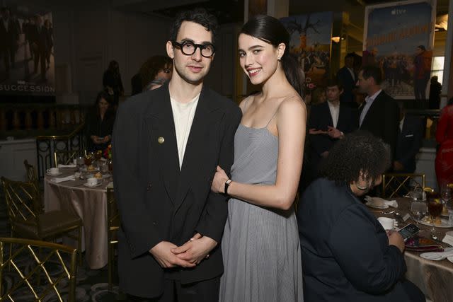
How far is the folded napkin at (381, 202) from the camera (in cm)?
258.6
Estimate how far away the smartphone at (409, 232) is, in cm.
196.8
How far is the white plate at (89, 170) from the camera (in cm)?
367.6
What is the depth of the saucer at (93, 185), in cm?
322.7
